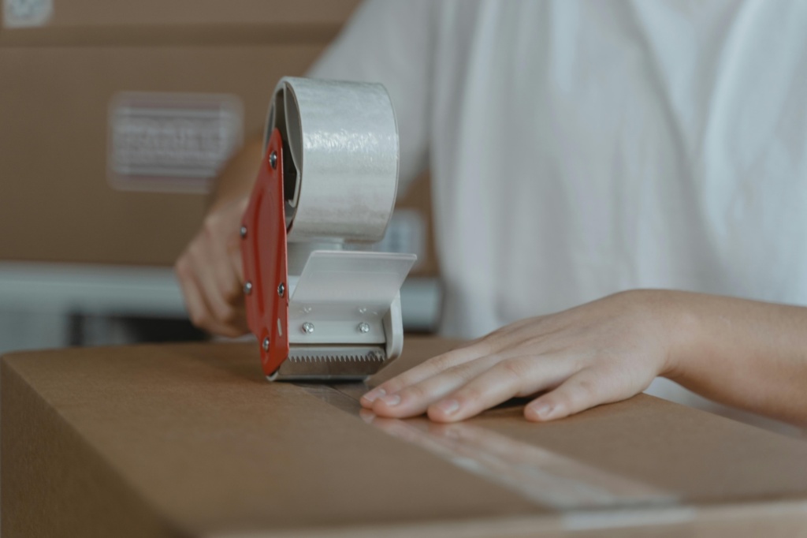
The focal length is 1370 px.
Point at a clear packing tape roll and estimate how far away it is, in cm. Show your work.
Pixel: (336, 158)
Endpoints: (323, 80), (348, 240)
Apparent span = √((348 − 323)² + (240 − 80)²) = 162 px
Actual span ≈ 7.7 cm
Distance from the camera = focal length × actual span ÷ apparent span = 1370 × 7.7 ÷ 162 = 65.1 cm
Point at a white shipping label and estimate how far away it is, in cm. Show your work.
Pixel: (171, 140)
Endpoints: (108, 153), (242, 125)
Apparent span = √((242 − 108)² + (153 − 125)²) = 137 px
Actual span ≈ 11.3 cm
Distance from the camera = focal length × actual span ÷ apparent span = 1370 × 11.3 ÷ 137 = 113.0 cm
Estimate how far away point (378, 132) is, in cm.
65.3
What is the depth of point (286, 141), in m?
0.69
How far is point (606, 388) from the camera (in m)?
0.66
